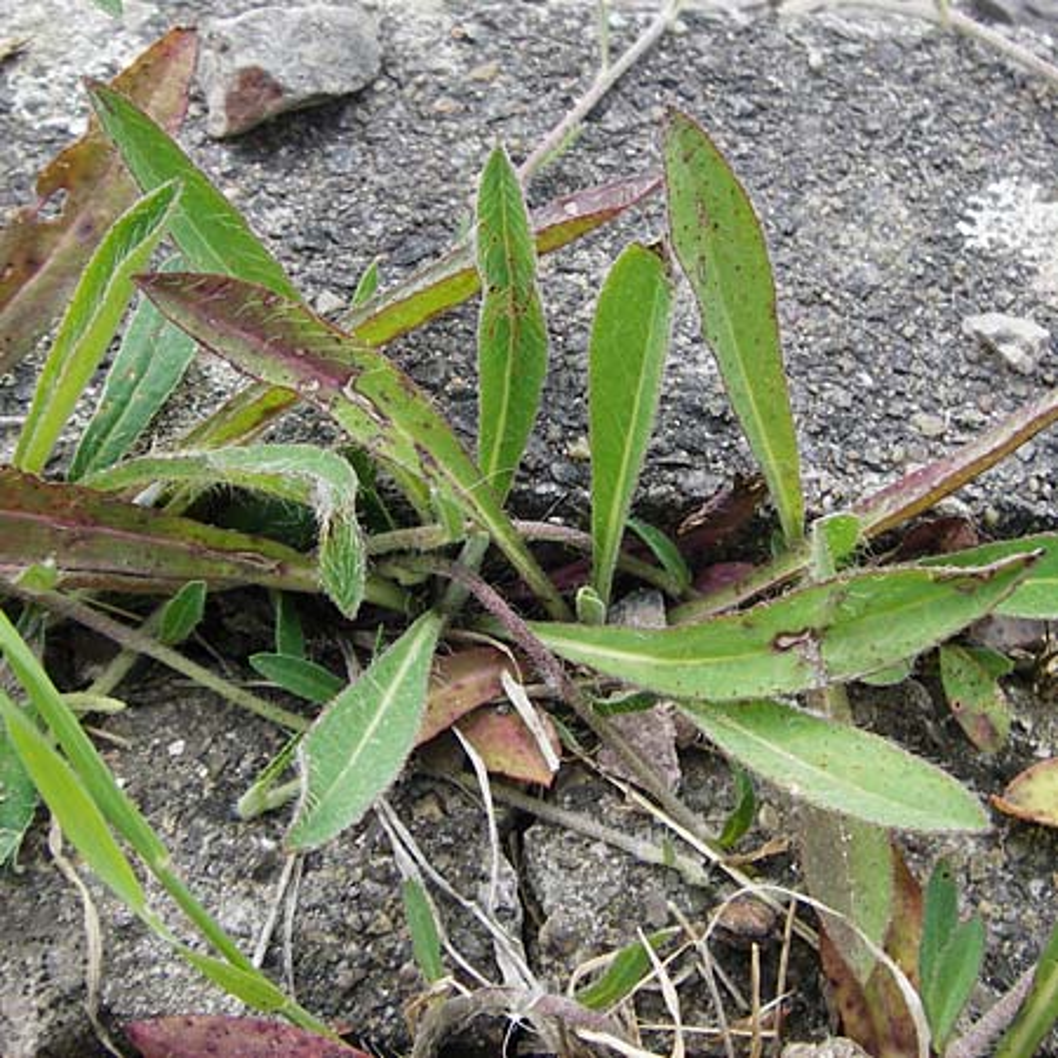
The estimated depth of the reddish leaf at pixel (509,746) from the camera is 33.7cm.
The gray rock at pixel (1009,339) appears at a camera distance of 38.3cm.
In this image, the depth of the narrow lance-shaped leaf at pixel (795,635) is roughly 32.3cm.
